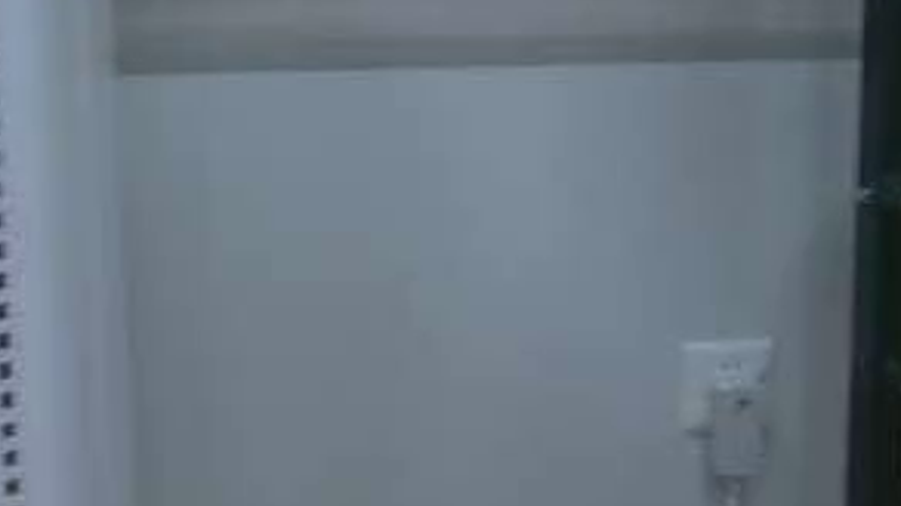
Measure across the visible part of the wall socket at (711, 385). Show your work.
Real size ≈ 8.0 cm
Opposite edges: (680, 385), (766, 385)
Apparent size = 766 - 680 = 86 px
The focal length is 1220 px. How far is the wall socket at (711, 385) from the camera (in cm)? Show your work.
Distance = focal length × real size / apparent size = 1220 × 8.0 / 86 = 113.5 cm
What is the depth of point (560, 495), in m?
1.146
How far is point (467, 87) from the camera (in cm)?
108.5
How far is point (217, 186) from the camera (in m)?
1.082
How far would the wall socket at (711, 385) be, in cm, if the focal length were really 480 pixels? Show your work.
Distance = focal length × real size / apparent size = 480 × 8.0 / 86 = 44.7 cm
